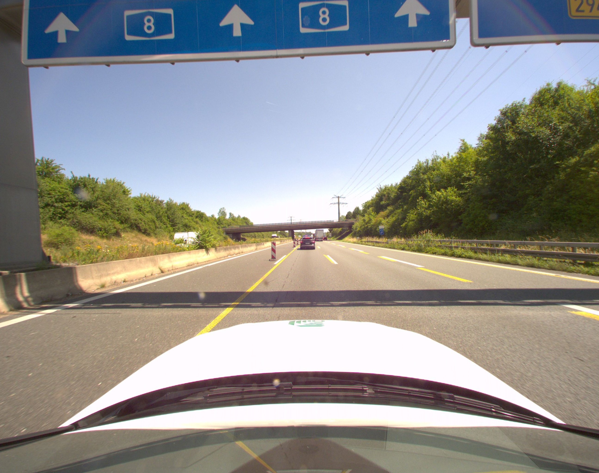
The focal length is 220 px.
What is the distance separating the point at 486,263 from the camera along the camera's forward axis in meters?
11.7

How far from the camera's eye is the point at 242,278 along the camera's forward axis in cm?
829

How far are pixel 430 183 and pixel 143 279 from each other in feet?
108

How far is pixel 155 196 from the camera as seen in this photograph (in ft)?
190

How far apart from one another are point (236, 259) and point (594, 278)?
16.8 m

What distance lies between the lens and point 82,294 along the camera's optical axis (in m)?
6.25

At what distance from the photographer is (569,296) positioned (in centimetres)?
535

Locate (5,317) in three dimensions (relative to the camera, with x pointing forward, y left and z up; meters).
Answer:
(4.45, 5.93, -1.62)

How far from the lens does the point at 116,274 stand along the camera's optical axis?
7.72m

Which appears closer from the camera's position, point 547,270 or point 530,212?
point 547,270

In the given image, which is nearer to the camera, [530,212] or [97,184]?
[530,212]

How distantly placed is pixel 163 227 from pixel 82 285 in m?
53.2

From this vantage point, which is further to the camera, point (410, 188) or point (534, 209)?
point (410, 188)

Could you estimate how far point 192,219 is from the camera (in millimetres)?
70954

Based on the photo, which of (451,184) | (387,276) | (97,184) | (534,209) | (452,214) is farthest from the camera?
(97,184)

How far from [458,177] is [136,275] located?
34.6m

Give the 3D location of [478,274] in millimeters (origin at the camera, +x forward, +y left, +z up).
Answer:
(8625, -6705, -1488)

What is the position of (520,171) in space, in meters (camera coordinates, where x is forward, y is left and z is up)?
(18.02, -17.43, 5.02)

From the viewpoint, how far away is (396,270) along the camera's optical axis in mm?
9829

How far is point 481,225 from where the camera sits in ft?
65.5

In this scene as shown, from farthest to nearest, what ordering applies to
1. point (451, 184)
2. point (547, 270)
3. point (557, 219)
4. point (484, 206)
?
1. point (451, 184)
2. point (484, 206)
3. point (557, 219)
4. point (547, 270)

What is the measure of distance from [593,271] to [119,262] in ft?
56.5

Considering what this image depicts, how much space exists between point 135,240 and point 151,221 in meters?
8.09
